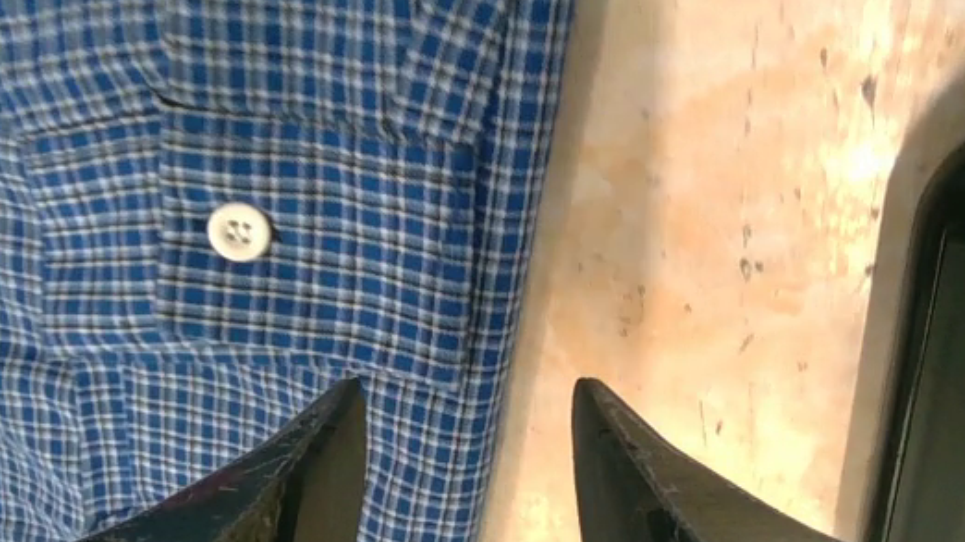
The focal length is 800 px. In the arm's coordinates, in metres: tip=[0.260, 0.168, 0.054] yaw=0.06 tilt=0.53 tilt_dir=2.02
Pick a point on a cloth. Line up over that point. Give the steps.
Cloth: pixel (67, 37)
Spot straight below the gripper: (499, 330)
Error right in the image: about -0.092 m
Error up in the image: about 0.060 m
Image right, in the arm's axes = (cos(yaw), sin(yaw)) = (cos(0.06), sin(0.06)) = (0.998, 0.060)
Image up, in the arm's axes = (-sin(yaw), cos(yaw)) = (-0.060, 0.998)
Move = error right * image right + error up * image up = -0.092 * (0.998, 0.060) + 0.060 * (-0.060, 0.998) = (-0.095, 0.054) m
Goal = tip + move = (0.260, 0.168) + (-0.095, 0.054) = (0.165, 0.222) m
Length of the move = sqrt((-0.095)^2 + 0.054^2) = 0.109 m
Already lined up (within 0.02 m)? 0.109 >= 0.02, so no
